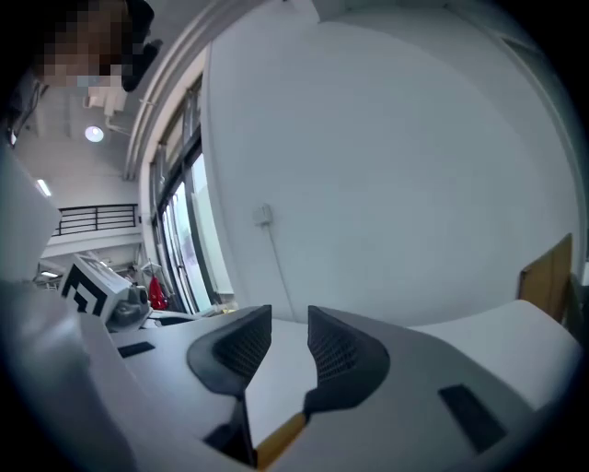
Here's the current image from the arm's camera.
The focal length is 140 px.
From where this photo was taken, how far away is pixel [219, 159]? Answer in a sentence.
The estimated depth of pixel [219, 159] from the camera is 74.5 centimetres.
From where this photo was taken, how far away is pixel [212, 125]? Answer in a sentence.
The estimated depth of pixel [212, 125] from the camera is 76.9 centimetres.
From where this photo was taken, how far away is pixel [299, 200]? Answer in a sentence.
The estimated depth of pixel [299, 200] from the camera is 54.3 centimetres.
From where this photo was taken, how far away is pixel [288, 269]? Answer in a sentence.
The estimated depth of pixel [288, 269] from the camera is 60.3 centimetres.
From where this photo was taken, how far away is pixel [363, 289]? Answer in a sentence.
The estimated depth of pixel [363, 289] from the camera is 45.7 centimetres.
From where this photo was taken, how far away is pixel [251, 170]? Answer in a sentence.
The estimated depth of pixel [251, 170] from the camera is 63.7 centimetres.
